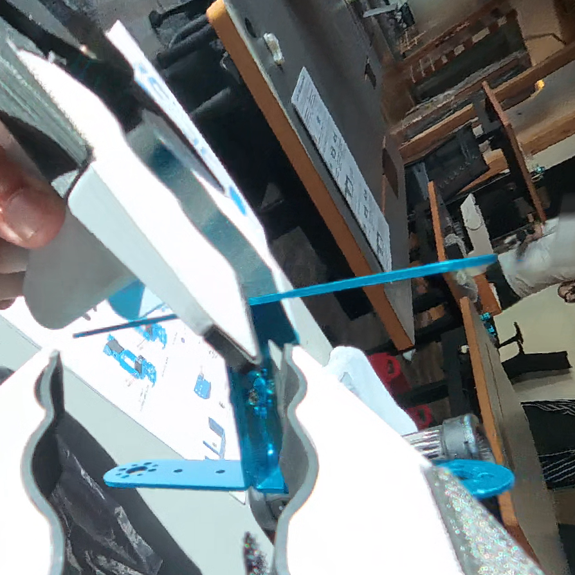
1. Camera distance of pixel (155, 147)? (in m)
I'd say 0.180 m.
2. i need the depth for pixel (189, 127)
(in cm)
63.4 cm.
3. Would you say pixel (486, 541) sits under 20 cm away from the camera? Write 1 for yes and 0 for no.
1
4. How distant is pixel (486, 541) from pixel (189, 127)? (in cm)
Looks like 61.4 cm.
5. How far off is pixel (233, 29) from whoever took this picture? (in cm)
95.6 cm.
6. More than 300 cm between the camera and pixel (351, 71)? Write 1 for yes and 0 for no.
0
